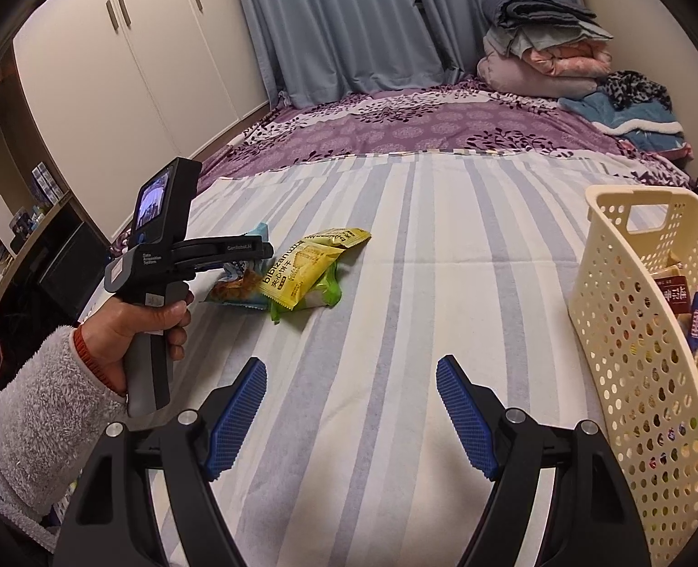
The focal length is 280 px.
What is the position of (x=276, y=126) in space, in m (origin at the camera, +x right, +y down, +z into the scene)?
(-0.347, -0.748, 1.150)

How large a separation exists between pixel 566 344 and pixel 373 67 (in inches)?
59.38

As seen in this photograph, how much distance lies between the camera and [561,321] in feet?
0.57

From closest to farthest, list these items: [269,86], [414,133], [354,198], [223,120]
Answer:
[354,198] → [414,133] → [223,120] → [269,86]

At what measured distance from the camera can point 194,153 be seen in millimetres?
905

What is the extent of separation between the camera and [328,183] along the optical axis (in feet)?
1.52

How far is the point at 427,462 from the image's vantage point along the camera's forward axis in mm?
142

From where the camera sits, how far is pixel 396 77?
1.13 metres

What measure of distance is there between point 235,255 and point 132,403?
0.15 m

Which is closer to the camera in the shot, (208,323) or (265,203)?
(208,323)

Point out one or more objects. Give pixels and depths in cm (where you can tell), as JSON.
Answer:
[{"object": "green packet", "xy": [324, 296], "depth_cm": 24.9}, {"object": "cream perforated basket", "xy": [625, 349]}, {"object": "bed", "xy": [398, 282], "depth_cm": 25.3}]

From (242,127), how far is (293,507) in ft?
4.74

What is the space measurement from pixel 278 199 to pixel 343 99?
1.09 m

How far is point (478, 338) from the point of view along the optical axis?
192 millimetres

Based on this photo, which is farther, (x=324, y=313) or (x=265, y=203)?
(x=265, y=203)

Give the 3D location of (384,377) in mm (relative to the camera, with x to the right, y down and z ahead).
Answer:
(25, 68, 193)

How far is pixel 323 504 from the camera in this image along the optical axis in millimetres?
135

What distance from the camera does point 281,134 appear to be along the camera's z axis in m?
1.03
